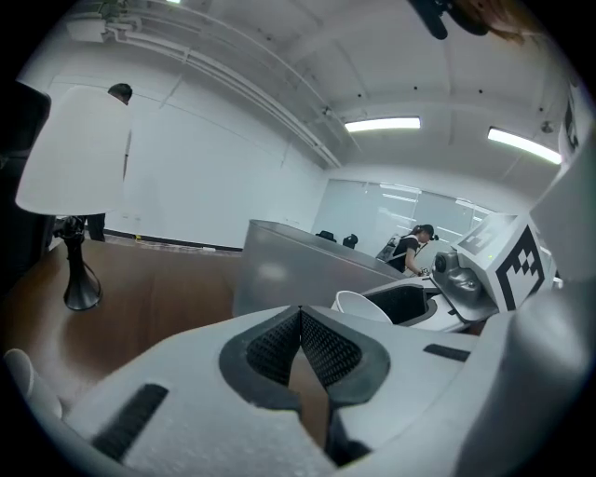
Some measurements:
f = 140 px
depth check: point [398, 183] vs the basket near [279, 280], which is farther point [398, 183]
